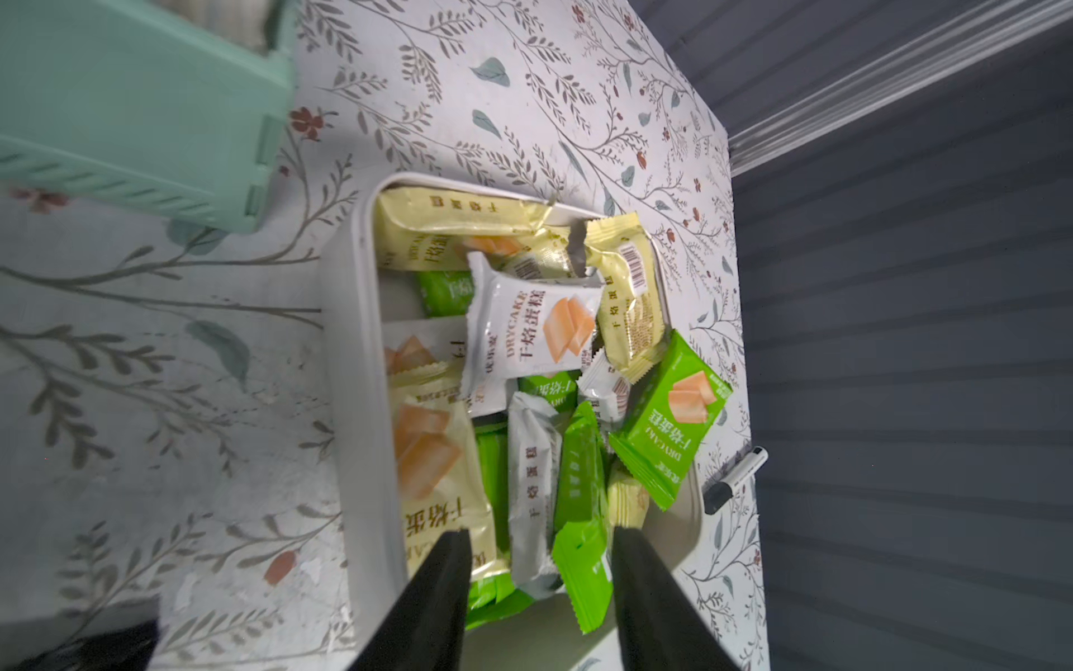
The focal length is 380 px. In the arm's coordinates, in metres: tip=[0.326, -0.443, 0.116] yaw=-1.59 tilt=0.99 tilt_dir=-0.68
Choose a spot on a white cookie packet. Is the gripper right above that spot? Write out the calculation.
White cookie packet: pixel (419, 341)
Going straight down, the gripper lands at: (424, 514)
Gap right in the picture ≈ -0.001 m
Gap up in the picture ≈ 0.063 m
Picture right, in the arm's axes = (cos(yaw), sin(yaw)) = (cos(-1.59), sin(-1.59)) = (-0.019, -1.000)
Picture up, in the arm's axes = (-sin(yaw), cos(yaw)) = (1.000, -0.019)
Move = gap right × picture right + gap up × picture up = -0.001 × (-0.019, -1.000) + 0.063 × (1.000, -0.019) = (0.063, 0.000) m
Goal = tip + move = (0.326, -0.443) + (0.063, 0.000) = (0.389, -0.443) m
Distance to move = √(0.063² + 0.000²) = 0.063 m
Lined up (within 0.02 m)? 0.063 ≥ 0.02, so no
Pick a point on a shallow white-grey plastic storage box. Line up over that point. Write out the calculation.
Shallow white-grey plastic storage box: pixel (370, 297)
Going straight down, the gripper lands at: (424, 514)
Gap right in the picture ≈ -0.033 m
Gap up in the picture ≈ 0.065 m
Picture right, in the arm's axes = (cos(yaw), sin(yaw)) = (cos(-1.59), sin(-1.59)) = (-0.019, -1.000)
Picture up, in the arm's axes = (-sin(yaw), cos(yaw)) = (1.000, -0.019)
Move = gap right × picture right + gap up × picture up = -0.033 × (-0.019, -1.000) + 0.065 × (1.000, -0.019) = (0.066, 0.032) m
Goal = tip + move = (0.326, -0.443) + (0.066, 0.032) = (0.392, -0.411) m
Distance to move = √(0.066² + 0.032²) = 0.073 m
Lined up already (within 0.02 m)? 0.073 ≥ 0.02, so no
